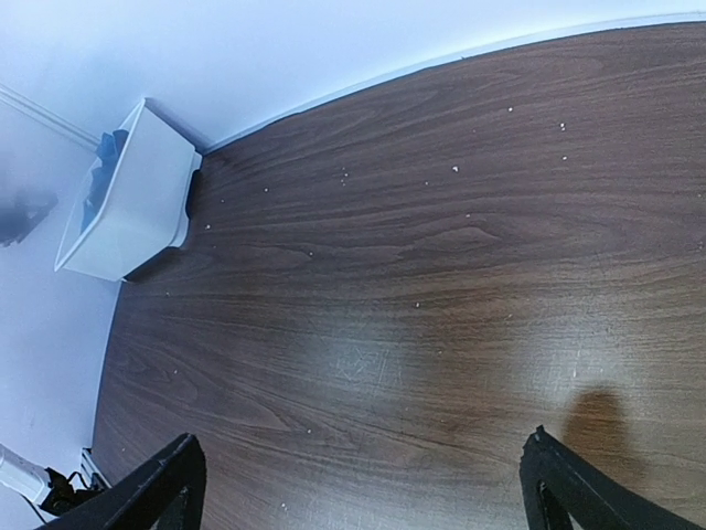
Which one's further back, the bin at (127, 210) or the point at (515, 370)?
Looks like the bin at (127, 210).

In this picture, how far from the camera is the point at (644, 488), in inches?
Close to 6.7 in.

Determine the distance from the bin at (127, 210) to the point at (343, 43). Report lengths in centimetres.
Looks like 40.7 cm.

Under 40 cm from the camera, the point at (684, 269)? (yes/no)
Yes

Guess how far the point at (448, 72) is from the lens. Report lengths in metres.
The depth is 0.396 m.

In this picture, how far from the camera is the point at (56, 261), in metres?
About 0.634 m.

